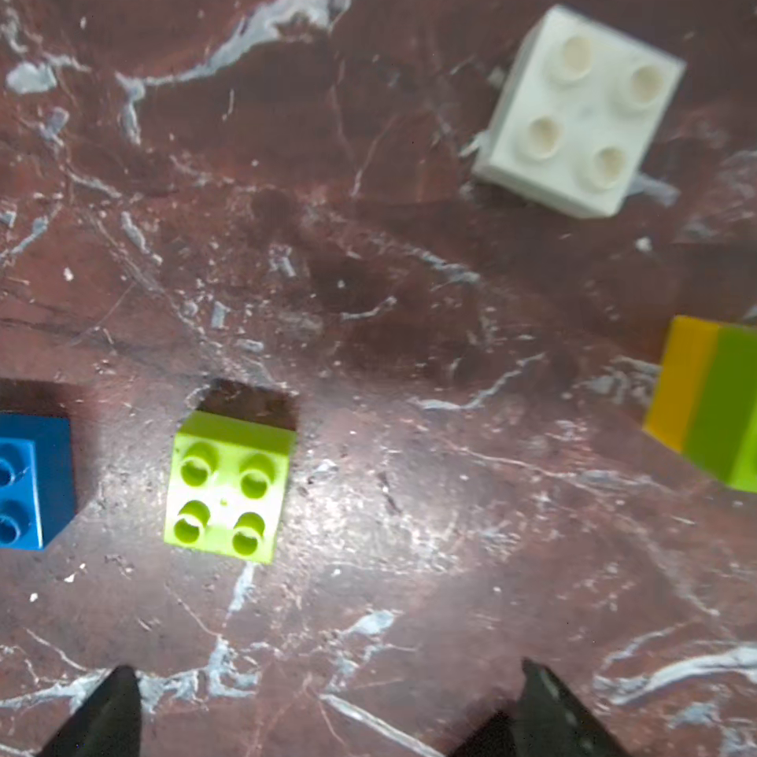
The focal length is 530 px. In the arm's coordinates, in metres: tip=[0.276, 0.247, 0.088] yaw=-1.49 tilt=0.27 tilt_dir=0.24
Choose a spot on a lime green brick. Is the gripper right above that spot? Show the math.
Lime green brick: at (227, 490)
Where the gripper would land: (342, 513)
Gap right in the image ≈ -0.031 m
Gap up in the image ≈ 0.014 m
Image right, in the arm's axes = (cos(yaw), sin(yaw)) = (cos(-1.49), sin(-1.49)) = (0.081, -0.997)
Image up, in the arm's axes = (-sin(yaw), cos(yaw)) = (0.997, 0.081)
Move = gap right · image right + gap up · image up = -0.031 · (0.081, -0.997) + 0.014 · (0.997, 0.081) = (0.011, 0.032) m
Goal = tip + move = (0.276, 0.247) + (0.011, 0.032) = (0.287, 0.279) m
Distance to move = √(0.011² + 0.032²) = 0.034 m
Lined up (within 0.02 m)? 0.034 ≥ 0.02, so no
